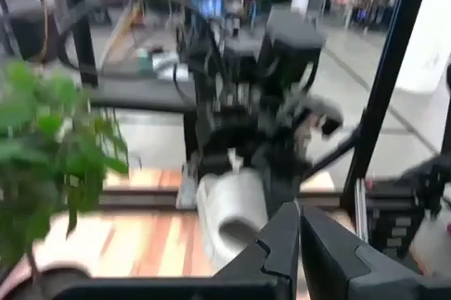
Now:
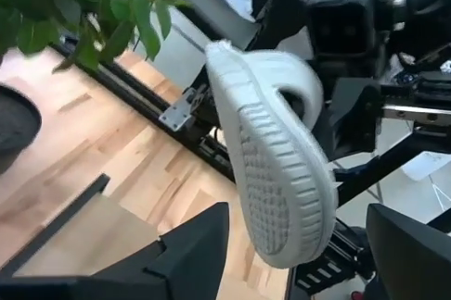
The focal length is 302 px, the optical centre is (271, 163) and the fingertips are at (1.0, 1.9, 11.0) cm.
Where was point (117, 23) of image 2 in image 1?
[84, 173]
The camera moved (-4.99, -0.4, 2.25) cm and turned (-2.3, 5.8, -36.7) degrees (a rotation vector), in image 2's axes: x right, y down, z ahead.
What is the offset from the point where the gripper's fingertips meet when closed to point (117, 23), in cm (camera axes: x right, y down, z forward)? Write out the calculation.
In image 1: (84, 173)
Lens distortion: small
Corrected for the turn = (84, 173) rotated by (2.3, -5.8, 36.7) degrees = (77, 30)
Shift in x = 77 - 117 = -40 px
Pixels from centre = 77 - 271 = -194 px
Depth = (focal length · move right - pixels from centre · move ahead) / shift = (302 · (-4.99) - (-194) · 2.25) / (-40) = (-1506.98 - (-436.5)) / (-40) = -1070.48 / (-40) = 26.8 cm
Right of the camera ≈ -13.9 cm
Down from the camera ≈ -12.6 cm
Offset = (right, down, depth) - fingertips = (-13.9, -12.6, 26.8) - (1.0, 1.9, 11.0) = (-14.9, -14.5, 15.8) cm
Would the fingertips close on that exact spot? no
